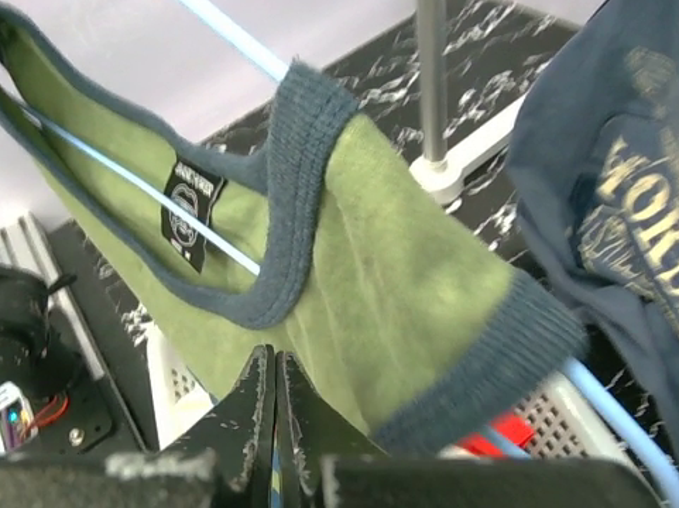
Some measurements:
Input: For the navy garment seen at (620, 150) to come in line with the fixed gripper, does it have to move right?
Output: No
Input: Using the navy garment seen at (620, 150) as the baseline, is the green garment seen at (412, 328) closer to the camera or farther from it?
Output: Closer
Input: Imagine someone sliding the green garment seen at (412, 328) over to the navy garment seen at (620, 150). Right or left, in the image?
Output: Right
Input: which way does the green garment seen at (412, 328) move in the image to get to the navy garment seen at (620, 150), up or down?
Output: Up
